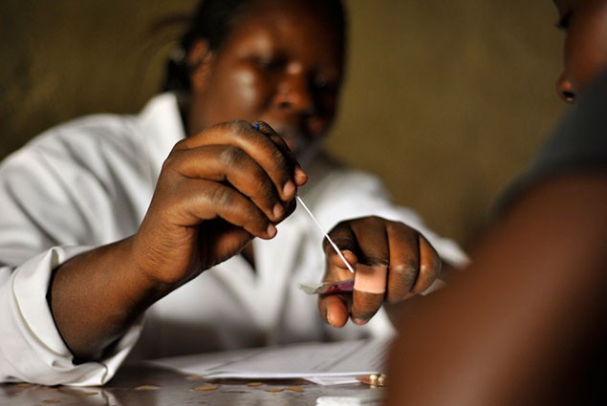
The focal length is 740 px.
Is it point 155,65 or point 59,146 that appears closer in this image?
point 59,146

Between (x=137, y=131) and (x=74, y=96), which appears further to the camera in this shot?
(x=74, y=96)

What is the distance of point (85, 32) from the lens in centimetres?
179

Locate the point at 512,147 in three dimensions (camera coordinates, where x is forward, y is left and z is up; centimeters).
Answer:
(222, -63, 17)

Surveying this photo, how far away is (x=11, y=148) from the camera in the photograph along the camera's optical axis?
1636 millimetres

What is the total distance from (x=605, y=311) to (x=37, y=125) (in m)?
1.61

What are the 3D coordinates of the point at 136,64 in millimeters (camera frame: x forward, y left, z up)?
(1839, 416, 344)

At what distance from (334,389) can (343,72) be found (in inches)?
28.9

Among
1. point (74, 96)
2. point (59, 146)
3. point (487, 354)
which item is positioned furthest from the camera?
point (74, 96)

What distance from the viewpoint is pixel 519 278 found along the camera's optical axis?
251 millimetres

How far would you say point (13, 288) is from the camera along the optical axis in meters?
0.70

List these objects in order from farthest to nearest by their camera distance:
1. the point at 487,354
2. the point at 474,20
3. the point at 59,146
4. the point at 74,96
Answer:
the point at 474,20
the point at 74,96
the point at 59,146
the point at 487,354

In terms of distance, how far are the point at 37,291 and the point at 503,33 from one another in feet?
5.99

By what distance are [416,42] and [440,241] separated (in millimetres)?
1189

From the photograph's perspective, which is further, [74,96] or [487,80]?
[487,80]

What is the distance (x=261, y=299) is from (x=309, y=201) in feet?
0.96

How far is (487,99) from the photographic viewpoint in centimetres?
221

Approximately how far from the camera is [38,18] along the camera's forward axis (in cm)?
172

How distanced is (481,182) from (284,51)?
119 cm

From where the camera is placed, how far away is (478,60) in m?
2.21

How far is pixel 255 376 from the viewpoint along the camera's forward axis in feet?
2.31

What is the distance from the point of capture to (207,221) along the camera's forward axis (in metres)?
0.67

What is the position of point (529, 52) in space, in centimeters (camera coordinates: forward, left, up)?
(221, -67, 45)
